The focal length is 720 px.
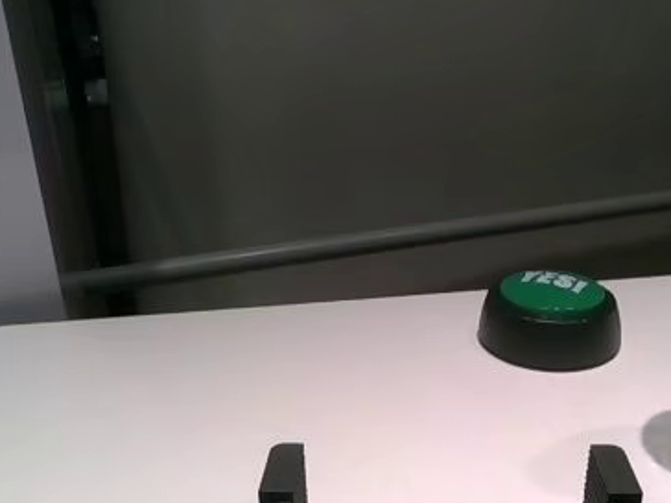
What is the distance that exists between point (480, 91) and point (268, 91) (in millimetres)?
271

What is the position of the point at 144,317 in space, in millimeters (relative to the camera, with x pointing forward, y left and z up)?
(496, 126, -45)

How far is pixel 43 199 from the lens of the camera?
19.53 inches

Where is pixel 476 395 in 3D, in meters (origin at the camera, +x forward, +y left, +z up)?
(0.378, -0.075, -0.077)

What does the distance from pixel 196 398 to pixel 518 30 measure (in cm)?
70.0

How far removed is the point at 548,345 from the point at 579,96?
2.154 feet

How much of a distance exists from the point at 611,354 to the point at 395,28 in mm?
574

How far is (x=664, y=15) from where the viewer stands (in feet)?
3.107

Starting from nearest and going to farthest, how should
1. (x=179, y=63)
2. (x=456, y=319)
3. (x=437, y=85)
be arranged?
(x=456, y=319)
(x=179, y=63)
(x=437, y=85)

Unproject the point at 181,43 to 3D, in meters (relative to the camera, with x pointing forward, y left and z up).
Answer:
(0.823, 0.168, 0.230)

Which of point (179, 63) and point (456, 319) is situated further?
point (179, 63)

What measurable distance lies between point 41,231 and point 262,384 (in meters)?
0.201

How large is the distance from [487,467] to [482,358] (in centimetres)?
10.2

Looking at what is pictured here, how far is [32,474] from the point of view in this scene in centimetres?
33.8

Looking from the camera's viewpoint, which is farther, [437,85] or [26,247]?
[437,85]

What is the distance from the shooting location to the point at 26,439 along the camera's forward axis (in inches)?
14.42

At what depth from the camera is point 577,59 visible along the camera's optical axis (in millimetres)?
938

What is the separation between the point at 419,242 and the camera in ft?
2.543

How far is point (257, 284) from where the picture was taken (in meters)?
0.946

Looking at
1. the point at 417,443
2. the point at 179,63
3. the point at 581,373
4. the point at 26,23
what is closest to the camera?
the point at 417,443

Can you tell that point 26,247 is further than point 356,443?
Yes

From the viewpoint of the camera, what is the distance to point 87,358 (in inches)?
17.49

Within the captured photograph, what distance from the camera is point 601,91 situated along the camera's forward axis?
3.160ft
